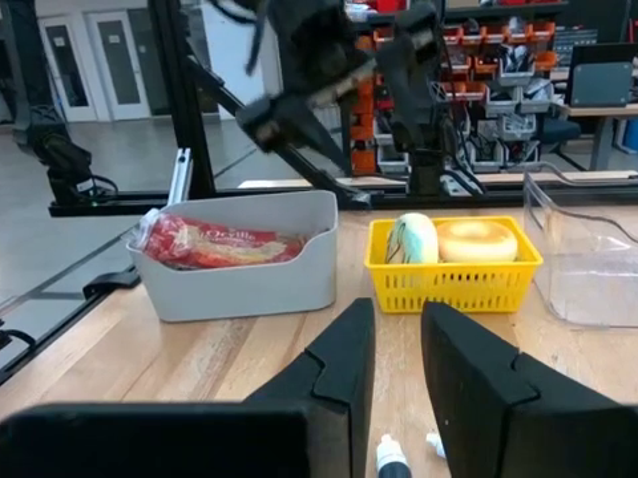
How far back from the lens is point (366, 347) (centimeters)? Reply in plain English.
Along the camera's viewing axis, point (366, 347) is 7.6 cm out.
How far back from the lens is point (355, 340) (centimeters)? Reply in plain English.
Along the camera's viewing axis, point (355, 340) is 7.9 cm out.
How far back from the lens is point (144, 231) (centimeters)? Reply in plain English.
Along the camera's viewing axis, point (144, 231) is 41.7 cm out.
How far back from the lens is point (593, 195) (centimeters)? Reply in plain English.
Along the camera's viewing axis, point (593, 195) is 59.5 cm out.
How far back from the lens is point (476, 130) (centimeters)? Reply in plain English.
Along the camera's viewing axis, point (476, 130) is 216.3 cm out.
